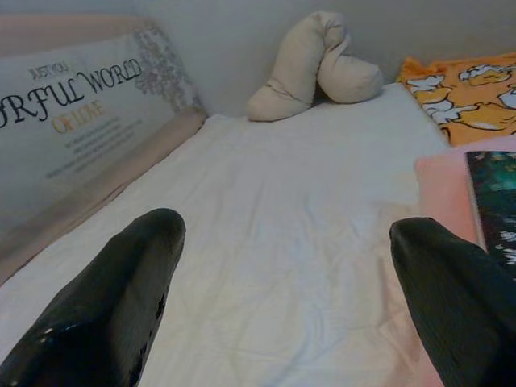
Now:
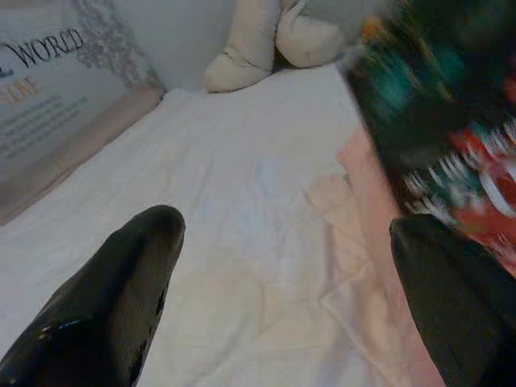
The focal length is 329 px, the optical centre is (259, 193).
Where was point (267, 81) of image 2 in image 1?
[307, 114]
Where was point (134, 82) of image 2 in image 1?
[181, 107]
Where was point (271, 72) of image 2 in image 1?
[311, 105]
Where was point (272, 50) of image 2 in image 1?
[313, 85]
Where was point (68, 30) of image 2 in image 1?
[130, 60]
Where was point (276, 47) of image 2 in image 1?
[317, 83]
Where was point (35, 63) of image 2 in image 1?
[101, 89]
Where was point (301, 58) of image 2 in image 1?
[341, 94]
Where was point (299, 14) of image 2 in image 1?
[341, 53]
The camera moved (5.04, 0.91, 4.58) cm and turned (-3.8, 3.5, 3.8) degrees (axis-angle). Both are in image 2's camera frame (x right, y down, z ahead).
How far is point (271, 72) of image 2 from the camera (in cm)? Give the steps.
Match in image 1: (311, 105)
Lens distortion: small
With the camera's turn undone = (311, 105) rotated by (3.8, -3.5, -3.8) degrees = (285, 79)
Shift in x = 285 - 271 = 14 px
Pixels from centre = 285 - 259 = 26 px
Depth = (focal length × move right - pixels from centre × move ahead) / shift = (329 × 5.04 - 26 × 4.58) / 14 = (1658.16 - 119.08) / 14 = 1539.08 / 14 = 109.9 cm
